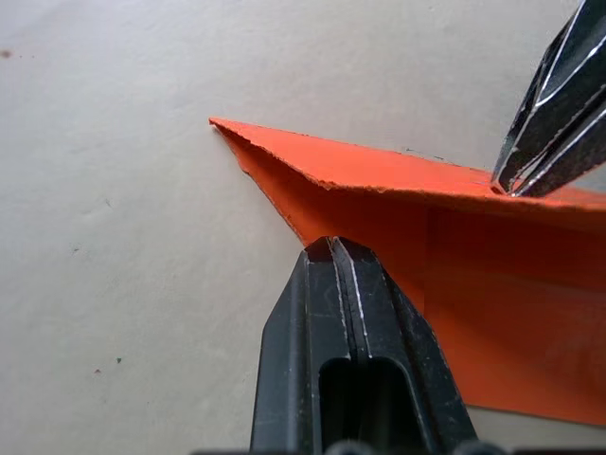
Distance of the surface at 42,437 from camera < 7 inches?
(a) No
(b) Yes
b
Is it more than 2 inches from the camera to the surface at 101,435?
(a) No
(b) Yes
b
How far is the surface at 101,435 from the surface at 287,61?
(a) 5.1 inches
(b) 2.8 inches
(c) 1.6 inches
a
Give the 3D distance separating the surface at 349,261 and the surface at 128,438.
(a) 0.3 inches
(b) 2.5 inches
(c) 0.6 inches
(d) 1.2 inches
b
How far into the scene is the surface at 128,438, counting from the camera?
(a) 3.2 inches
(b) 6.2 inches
a
